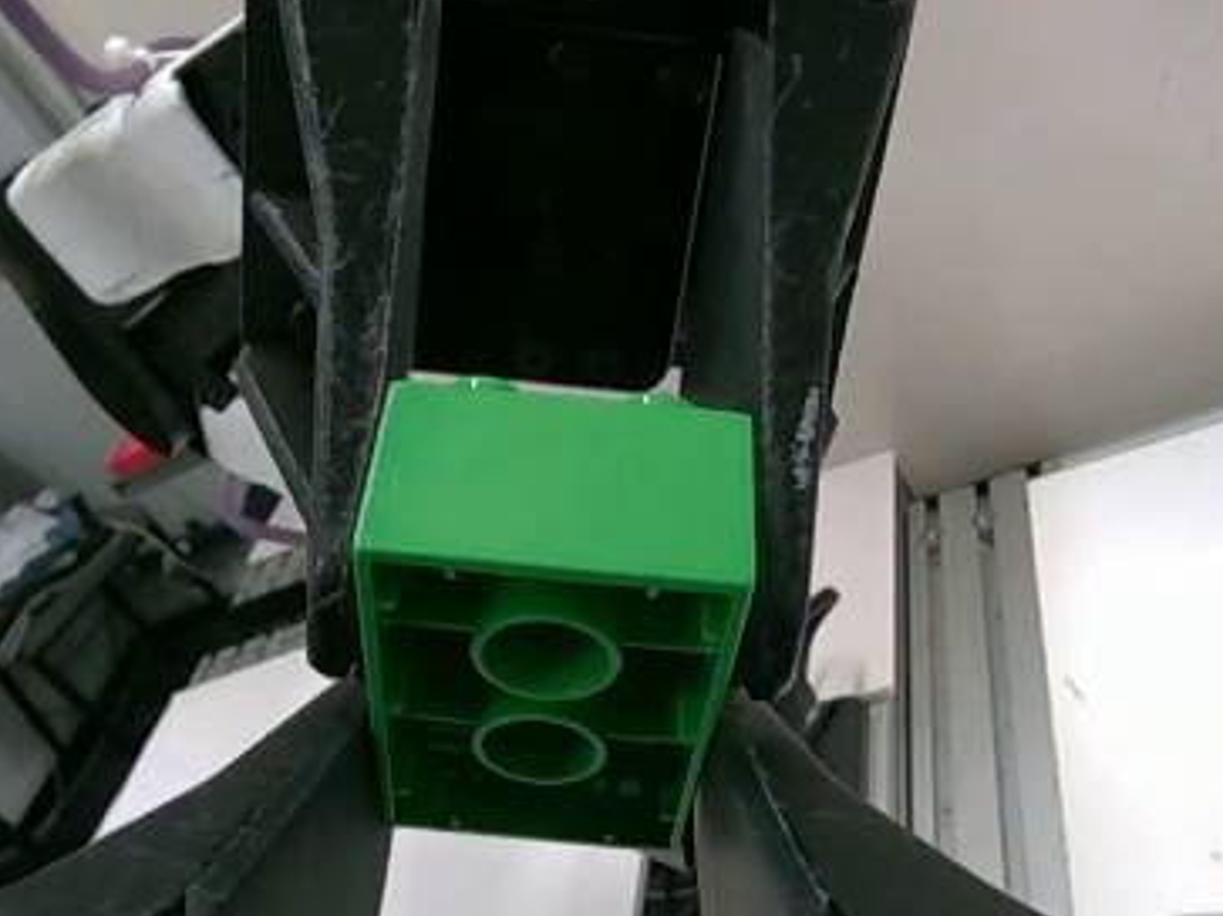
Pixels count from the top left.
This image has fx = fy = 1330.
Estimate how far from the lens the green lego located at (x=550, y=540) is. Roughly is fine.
4 inches

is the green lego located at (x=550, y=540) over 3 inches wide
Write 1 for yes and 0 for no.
0

